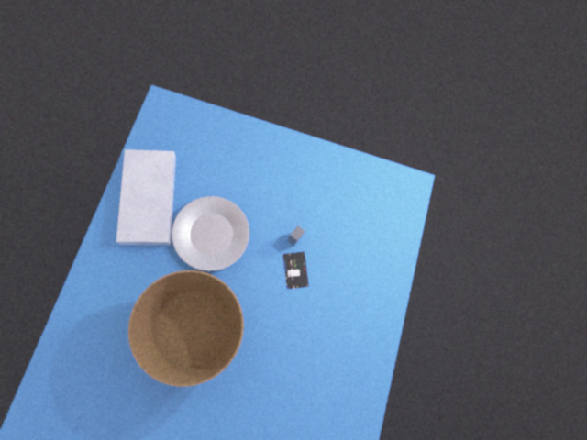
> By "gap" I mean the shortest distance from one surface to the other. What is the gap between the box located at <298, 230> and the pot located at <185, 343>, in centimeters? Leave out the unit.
19.1
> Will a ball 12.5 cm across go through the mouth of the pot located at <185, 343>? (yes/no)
yes
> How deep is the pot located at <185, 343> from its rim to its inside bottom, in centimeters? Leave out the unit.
12.6
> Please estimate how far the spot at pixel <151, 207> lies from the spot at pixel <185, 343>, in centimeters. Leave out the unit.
31.9
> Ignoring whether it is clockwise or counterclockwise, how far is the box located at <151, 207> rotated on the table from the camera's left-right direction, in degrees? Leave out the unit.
89
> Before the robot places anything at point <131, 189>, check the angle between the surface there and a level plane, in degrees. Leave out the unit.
0
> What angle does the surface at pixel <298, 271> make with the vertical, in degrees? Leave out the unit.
90
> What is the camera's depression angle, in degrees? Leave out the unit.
74
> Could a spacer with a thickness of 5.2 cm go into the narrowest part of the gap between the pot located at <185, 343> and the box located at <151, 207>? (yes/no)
yes
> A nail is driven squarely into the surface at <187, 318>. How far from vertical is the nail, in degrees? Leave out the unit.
0
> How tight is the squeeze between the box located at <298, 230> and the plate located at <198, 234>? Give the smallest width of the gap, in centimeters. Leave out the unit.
9.3
